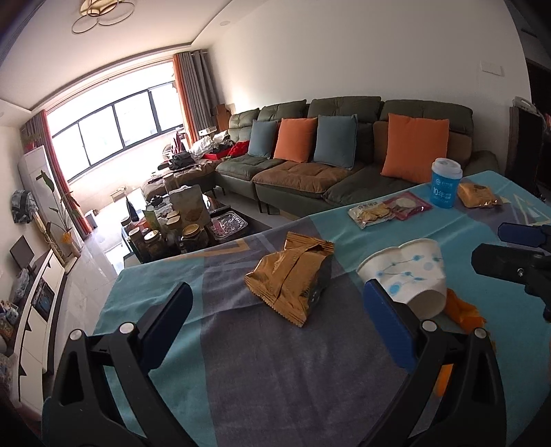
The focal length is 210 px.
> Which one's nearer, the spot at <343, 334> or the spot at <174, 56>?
the spot at <343, 334>
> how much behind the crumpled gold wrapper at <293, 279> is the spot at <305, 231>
approximately 109 millimeters
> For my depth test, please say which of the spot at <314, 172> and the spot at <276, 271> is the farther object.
the spot at <314, 172>
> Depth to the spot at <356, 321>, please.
approximately 172 millimeters
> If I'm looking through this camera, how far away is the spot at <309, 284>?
approximately 188 millimeters
